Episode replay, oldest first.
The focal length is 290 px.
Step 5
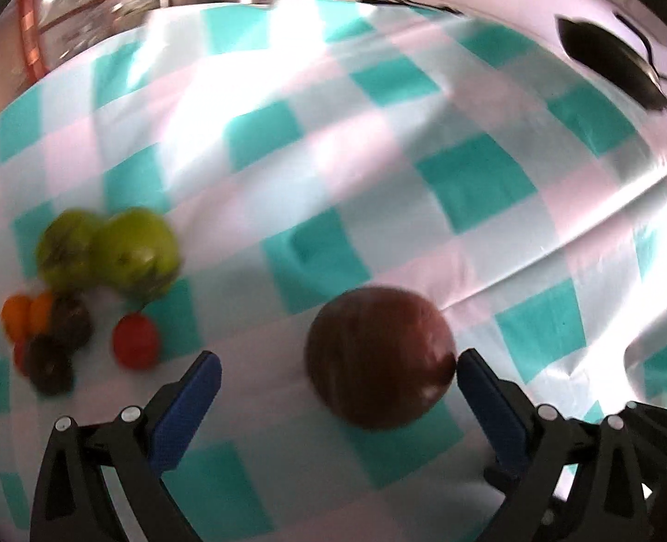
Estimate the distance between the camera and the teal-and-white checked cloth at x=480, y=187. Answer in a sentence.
I'd estimate 131 millimetres.
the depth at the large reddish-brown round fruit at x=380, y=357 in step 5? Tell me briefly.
Somewhere near 97 millimetres.
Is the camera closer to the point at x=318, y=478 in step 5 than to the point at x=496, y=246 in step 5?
yes
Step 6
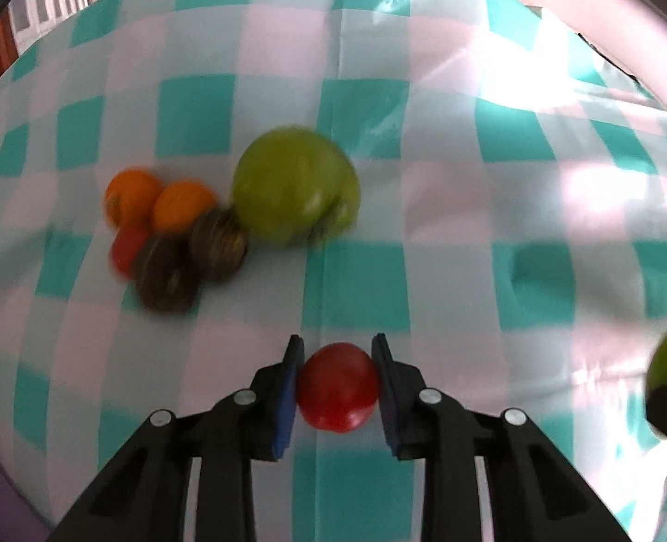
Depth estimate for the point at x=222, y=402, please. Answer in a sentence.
Its depth is about 71 millimetres.
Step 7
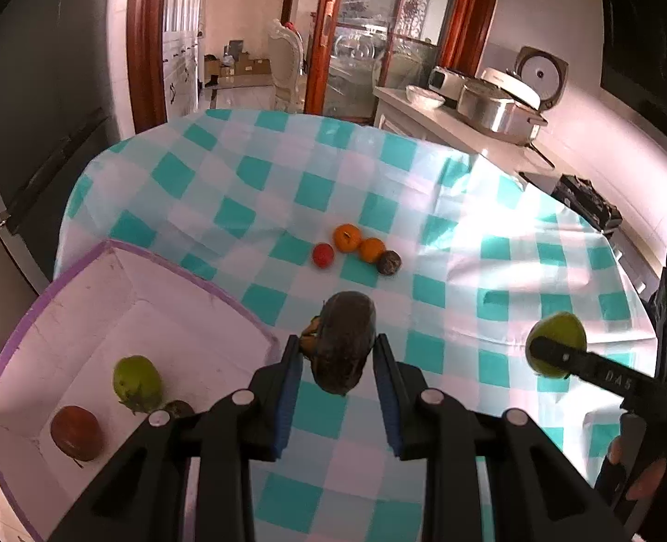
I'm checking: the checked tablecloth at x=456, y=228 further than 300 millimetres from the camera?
yes
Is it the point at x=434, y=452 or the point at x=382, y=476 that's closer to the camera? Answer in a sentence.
The point at x=434, y=452 sits closer.
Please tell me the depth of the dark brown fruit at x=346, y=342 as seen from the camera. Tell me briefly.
Looks like 105 millimetres.
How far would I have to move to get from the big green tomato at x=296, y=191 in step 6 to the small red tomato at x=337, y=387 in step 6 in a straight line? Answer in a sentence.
My estimate is 80 millimetres.
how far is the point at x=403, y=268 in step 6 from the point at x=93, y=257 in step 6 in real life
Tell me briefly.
Around 212 millimetres, point to point.
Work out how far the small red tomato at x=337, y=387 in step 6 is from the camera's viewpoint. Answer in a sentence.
I'd estimate 92 millimetres.
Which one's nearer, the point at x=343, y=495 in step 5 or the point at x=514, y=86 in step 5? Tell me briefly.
The point at x=343, y=495 in step 5, I think.
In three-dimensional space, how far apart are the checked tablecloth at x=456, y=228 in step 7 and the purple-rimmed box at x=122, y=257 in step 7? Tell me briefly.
Close to 499 millimetres.
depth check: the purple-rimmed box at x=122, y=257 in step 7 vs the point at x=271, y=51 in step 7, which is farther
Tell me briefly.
The point at x=271, y=51 in step 7, by depth.
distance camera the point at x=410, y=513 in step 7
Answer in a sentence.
It's 208 millimetres away.
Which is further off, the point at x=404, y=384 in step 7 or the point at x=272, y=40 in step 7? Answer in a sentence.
The farther one is the point at x=272, y=40 in step 7.
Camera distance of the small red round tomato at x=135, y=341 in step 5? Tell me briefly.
Maybe 125 millimetres.
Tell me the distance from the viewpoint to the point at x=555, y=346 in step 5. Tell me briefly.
127 millimetres or so.
